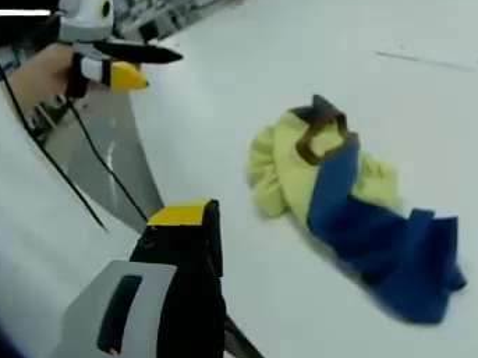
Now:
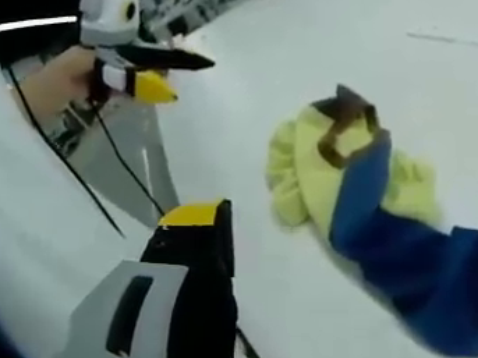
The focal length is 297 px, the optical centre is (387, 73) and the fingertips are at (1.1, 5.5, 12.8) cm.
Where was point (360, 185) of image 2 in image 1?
[332, 180]
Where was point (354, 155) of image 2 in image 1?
[327, 154]
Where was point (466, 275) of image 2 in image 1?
[422, 251]
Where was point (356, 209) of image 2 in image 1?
[329, 199]
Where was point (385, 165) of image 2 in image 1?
[354, 163]
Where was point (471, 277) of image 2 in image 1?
[427, 254]
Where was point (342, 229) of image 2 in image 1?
[317, 216]
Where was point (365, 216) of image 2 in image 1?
[337, 205]
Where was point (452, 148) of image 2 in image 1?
[411, 152]
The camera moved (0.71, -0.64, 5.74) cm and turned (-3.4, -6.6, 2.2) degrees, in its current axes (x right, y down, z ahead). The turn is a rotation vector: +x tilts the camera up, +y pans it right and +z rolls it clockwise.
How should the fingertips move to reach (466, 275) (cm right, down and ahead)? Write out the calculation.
Same point in image 1: (422, 251)
Lens distortion: too large to triangulate
Depth by eye ≈ 17.5 cm
Right of the camera ≈ 5.8 cm
Down from the camera ≈ 14.8 cm
Offset = (right, down, depth) - fingertips = (5.8, 14.8, 17.5) - (1.1, 5.5, 12.8) = (4.7, 9.3, 4.7) cm
Between the fingers? no
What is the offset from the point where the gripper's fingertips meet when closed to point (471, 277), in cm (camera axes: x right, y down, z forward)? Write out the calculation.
Same point in image 1: (427, 254)
Lens distortion: too large to triangulate
Depth by eye ≈ 17.6 cm
Right of the camera ≈ 6.3 cm
Down from the camera ≈ 15.2 cm
Offset = (right, down, depth) - fingertips = (6.3, 15.2, 17.6) - (1.1, 5.5, 12.8) = (5.2, 9.7, 4.8) cm
Between the fingers? no
